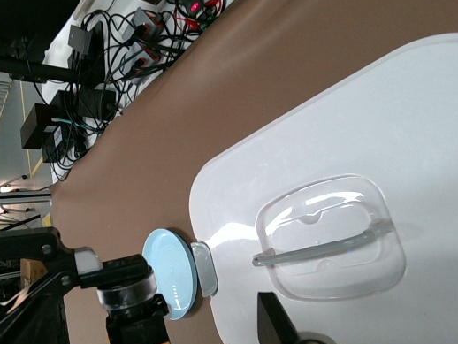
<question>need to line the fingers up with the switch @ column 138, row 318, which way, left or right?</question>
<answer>Hmm, left.</answer>
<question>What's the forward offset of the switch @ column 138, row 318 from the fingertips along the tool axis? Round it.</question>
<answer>Looks like 6 cm.</answer>
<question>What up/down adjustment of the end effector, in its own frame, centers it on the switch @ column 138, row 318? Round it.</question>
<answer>Go 4 cm down.</answer>
